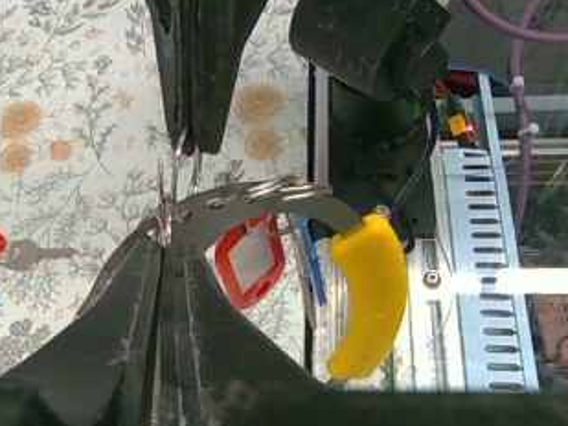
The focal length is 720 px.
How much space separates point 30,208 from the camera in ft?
1.75

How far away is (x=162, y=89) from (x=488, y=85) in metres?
0.45

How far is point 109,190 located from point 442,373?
0.877 feet

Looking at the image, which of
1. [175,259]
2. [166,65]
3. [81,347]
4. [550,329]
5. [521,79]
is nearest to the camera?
[81,347]

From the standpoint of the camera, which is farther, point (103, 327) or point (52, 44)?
point (52, 44)

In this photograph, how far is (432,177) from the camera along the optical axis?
0.52m

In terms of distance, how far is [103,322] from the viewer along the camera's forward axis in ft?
0.31

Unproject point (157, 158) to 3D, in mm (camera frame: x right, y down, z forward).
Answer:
(-99, -42, 549)

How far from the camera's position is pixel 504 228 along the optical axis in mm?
499

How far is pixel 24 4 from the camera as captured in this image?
0.66 meters

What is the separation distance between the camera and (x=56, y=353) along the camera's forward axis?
0.279 ft

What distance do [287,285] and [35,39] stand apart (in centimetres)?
34.1

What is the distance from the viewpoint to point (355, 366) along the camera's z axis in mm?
217

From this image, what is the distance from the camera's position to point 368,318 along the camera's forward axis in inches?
8.08

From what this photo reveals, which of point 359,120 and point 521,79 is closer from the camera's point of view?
point 359,120

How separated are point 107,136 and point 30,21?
0.569 feet

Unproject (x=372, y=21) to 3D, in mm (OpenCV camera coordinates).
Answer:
(50, -110, 416)

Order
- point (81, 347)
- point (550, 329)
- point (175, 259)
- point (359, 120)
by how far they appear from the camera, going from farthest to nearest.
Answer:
1. point (359, 120)
2. point (550, 329)
3. point (175, 259)
4. point (81, 347)

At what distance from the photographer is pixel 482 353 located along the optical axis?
45.7 centimetres

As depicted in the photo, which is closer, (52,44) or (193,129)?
(193,129)

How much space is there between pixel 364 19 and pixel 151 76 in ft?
0.78

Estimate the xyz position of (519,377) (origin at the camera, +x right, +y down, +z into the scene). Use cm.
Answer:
(13.5, 9.6, 44.9)

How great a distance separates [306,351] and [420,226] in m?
0.11
